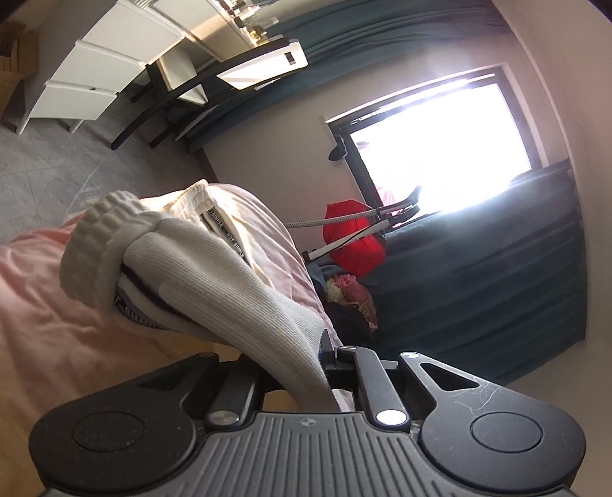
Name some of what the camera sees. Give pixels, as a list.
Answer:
- white trousers [214,291]

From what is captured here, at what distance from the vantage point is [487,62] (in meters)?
1.308

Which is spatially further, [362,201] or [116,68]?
[362,201]

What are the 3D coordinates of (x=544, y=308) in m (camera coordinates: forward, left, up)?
(1.643, -1.811, -0.335)

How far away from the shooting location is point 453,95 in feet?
5.018

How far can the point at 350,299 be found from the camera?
1.559 meters

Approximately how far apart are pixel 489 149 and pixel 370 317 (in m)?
1.429

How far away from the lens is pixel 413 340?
1.876 metres

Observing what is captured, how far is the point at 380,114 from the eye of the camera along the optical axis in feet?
5.460

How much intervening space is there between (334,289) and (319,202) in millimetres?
571

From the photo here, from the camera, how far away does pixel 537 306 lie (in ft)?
5.380

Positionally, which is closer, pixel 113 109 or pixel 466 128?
pixel 113 109

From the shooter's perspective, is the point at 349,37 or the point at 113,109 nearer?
the point at 113,109

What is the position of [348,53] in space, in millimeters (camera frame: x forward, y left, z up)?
(1392, -234, 1295)

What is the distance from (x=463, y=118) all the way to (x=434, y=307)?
132.7 centimetres

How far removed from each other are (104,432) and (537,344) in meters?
2.633

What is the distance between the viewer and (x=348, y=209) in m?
1.433

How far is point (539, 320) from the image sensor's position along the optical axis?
65.95 inches
